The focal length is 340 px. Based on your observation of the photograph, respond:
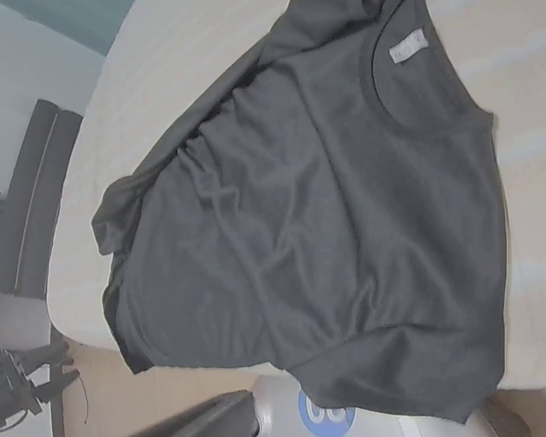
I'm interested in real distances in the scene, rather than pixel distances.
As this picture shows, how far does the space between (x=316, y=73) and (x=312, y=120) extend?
0.051m

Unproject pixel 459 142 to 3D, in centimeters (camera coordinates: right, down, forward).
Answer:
(11.8, -5.1, 19.9)

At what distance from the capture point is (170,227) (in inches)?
17.13

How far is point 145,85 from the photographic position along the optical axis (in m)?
0.702

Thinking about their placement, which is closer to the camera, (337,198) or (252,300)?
(337,198)

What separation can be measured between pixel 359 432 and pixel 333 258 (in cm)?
25.7

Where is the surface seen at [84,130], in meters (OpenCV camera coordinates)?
(-0.572, -0.250, 1.019)

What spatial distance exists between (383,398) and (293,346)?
0.076 metres

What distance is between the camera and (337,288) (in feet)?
0.800

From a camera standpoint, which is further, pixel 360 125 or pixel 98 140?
pixel 98 140

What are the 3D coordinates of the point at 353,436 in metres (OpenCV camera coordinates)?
(0.081, 0.264, 0.370)

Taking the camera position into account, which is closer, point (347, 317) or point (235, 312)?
point (347, 317)

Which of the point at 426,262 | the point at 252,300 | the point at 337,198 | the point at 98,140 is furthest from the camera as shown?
the point at 98,140

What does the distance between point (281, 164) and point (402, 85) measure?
127 mm

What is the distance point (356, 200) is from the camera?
0.789 feet

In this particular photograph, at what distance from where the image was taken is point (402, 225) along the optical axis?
0.211 m

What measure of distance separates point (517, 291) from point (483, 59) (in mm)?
168

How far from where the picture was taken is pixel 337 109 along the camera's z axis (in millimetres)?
282

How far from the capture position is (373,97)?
263 mm

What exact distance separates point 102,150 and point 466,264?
0.826 m

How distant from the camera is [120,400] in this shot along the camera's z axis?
1.703 metres

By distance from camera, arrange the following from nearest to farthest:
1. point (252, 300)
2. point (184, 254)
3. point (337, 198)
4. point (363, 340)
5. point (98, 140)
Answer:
point (363, 340) < point (337, 198) < point (252, 300) < point (184, 254) < point (98, 140)

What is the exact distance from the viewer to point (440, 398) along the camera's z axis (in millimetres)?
182
